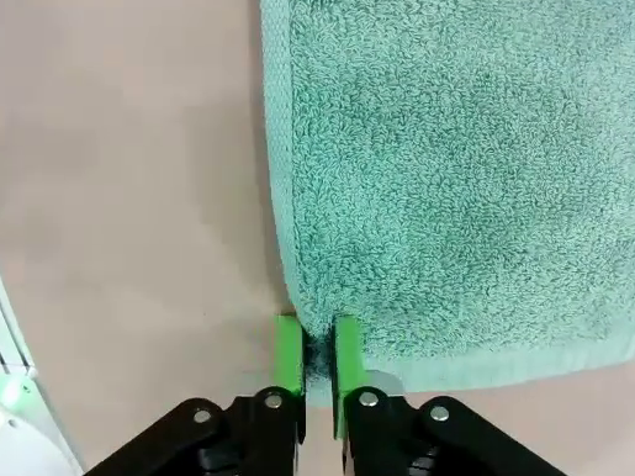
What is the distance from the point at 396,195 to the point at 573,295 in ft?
0.281

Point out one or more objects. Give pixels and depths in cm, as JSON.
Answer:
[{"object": "towel", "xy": [474, 139], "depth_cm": 12.8}]

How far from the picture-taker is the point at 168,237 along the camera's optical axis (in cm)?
13.7

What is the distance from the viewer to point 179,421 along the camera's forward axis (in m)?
0.093

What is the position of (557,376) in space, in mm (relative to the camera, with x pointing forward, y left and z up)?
(170, -106, -61)

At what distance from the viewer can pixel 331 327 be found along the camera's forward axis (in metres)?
0.150

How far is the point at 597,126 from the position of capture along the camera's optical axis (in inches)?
4.98

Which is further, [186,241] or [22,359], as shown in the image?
[22,359]

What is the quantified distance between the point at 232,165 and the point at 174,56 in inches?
1.44

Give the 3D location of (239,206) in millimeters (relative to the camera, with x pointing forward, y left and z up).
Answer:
(134, 24, 10)

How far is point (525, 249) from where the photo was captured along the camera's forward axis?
0.144 metres

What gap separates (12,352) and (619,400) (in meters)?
0.454

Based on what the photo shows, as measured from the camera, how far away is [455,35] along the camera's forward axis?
11.5 centimetres

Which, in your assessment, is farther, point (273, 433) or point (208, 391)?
point (208, 391)

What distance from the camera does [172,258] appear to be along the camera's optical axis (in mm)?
140

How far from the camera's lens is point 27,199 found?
0.423 ft

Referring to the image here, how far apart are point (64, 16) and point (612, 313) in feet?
0.749

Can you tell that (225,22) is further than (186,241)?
No
